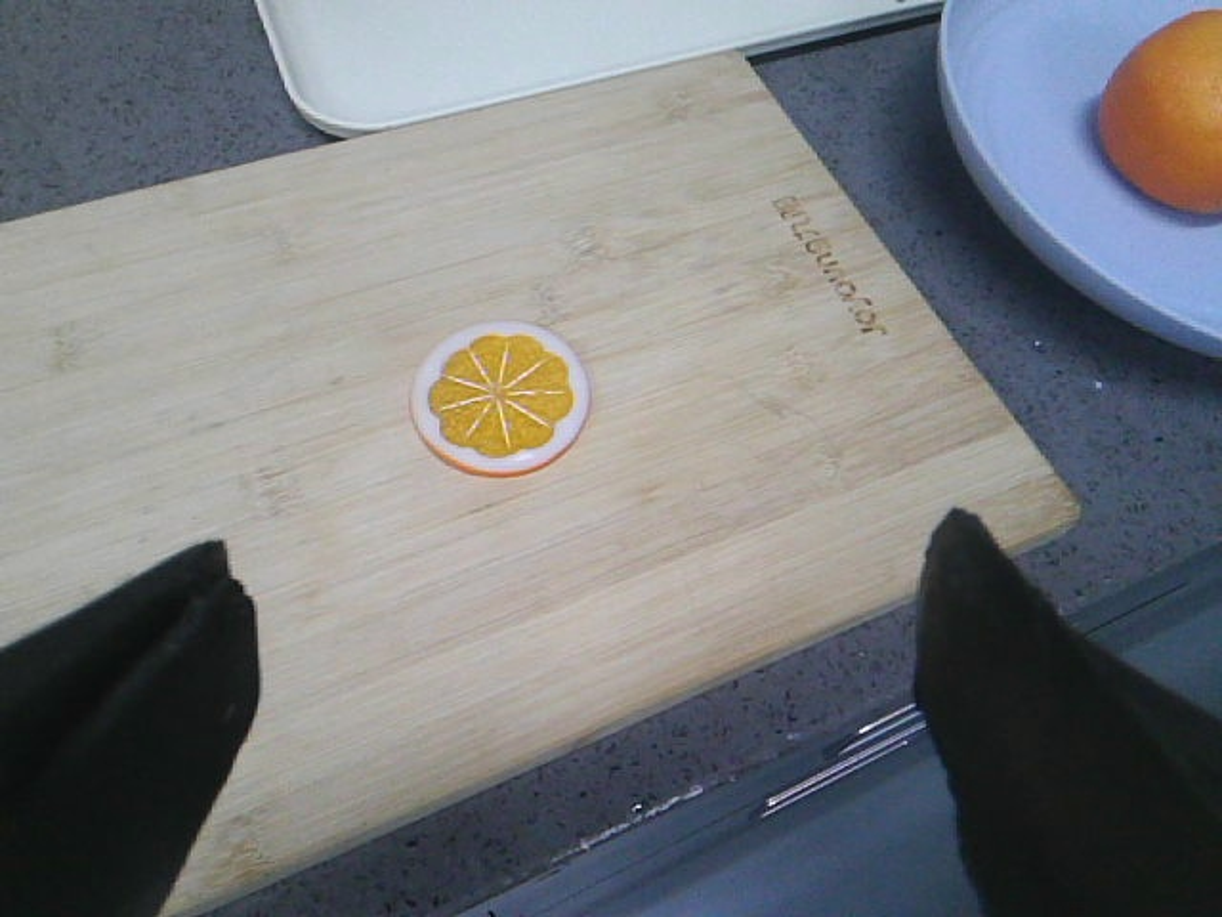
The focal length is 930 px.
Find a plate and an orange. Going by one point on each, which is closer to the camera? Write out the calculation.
Plate: pixel (1024, 67), depth ≈ 41.9 cm
Orange: pixel (503, 386), depth ≈ 30.5 cm
Comparison: 30.5 < 41.9
Closer to the camera: orange
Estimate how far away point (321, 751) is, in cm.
24.6
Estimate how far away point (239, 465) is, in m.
0.29
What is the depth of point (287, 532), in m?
0.28
